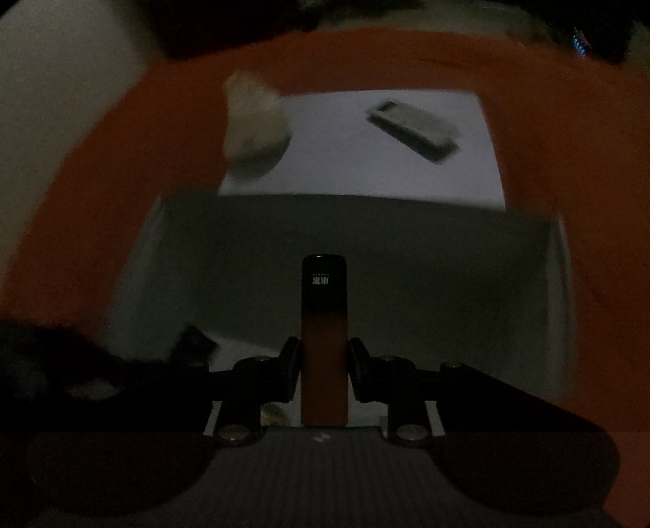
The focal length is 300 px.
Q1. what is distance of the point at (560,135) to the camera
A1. Approximately 32.5 centimeters

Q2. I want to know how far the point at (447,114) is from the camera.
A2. Approximately 34.5 centimeters

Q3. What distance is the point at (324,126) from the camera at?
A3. Approximately 39.0 centimeters

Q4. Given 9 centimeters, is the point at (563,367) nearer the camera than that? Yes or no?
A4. No

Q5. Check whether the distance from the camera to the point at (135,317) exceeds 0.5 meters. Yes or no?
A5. No

